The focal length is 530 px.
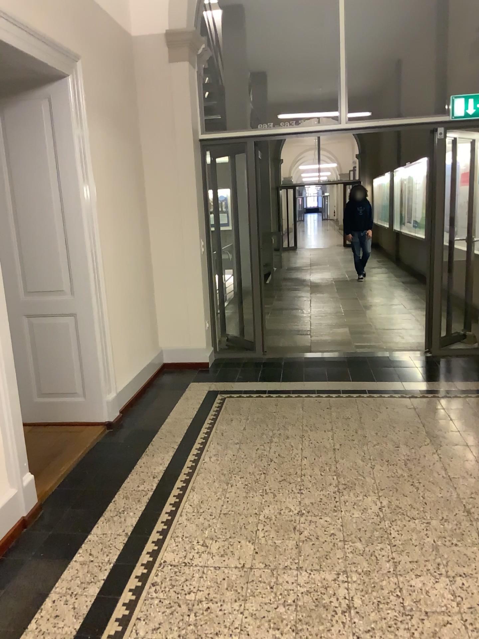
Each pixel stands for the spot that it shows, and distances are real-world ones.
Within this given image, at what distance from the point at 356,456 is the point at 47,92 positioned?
9.73ft

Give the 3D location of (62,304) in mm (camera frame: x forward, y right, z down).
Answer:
(3639, -1208, -54)

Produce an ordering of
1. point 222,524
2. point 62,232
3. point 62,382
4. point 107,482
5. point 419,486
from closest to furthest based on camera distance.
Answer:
point 222,524
point 419,486
point 107,482
point 62,232
point 62,382

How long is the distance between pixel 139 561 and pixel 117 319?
6.97 ft

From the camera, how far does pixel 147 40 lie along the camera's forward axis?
4.58 meters

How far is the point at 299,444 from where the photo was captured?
3.38 m

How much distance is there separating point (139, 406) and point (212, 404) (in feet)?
1.86

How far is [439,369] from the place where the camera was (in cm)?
459

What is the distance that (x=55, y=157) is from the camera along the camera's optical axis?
3.44 meters

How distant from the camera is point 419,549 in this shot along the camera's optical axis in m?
2.32

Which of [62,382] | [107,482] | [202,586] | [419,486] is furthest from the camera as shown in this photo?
[62,382]

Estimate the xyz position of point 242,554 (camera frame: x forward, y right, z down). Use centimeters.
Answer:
(234, 2, 107)

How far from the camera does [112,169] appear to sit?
4055mm

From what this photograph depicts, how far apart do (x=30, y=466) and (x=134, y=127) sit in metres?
2.99

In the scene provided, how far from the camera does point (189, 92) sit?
468 cm

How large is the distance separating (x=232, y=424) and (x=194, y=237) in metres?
1.94

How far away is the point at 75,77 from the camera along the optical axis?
11.0 ft

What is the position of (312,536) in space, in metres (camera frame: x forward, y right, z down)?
(2.43, 0.34, 1.03)

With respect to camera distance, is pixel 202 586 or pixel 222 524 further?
pixel 222 524

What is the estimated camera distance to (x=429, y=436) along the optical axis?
11.1 feet

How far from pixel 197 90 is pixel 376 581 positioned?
4140mm

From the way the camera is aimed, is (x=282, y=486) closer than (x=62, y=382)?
Yes

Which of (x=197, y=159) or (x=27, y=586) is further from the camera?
(x=197, y=159)
